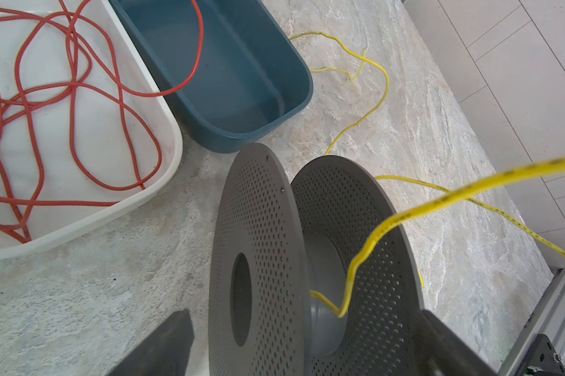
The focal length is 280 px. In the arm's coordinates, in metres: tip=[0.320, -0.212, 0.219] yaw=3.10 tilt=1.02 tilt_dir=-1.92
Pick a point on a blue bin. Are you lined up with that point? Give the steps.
Blue bin: pixel (250, 87)
Spot straight below the gripper: (197, 324)
Error right in the image ≈ 0.024 m
Error up in the image ≈ 0.267 m
Image right, in the arm's axes = (cos(yaw), sin(yaw)) = (cos(3.10), sin(3.10)) = (-0.999, 0.042)
Image up, in the arm's axes = (-sin(yaw), cos(yaw)) = (-0.042, -0.999)
Move = error right * image right + error up * image up = 0.024 * (-0.999, 0.042) + 0.267 * (-0.042, -0.999) = (-0.035, -0.266) m
New position = tip + move = (0.320, -0.212) + (-0.035, -0.266) = (0.285, -0.478) m
Length of the move = sqrt((-0.035)^2 + (-0.266)^2) = 0.268 m
Lined up (within 0.02 m)? 0.268 >= 0.02, so no
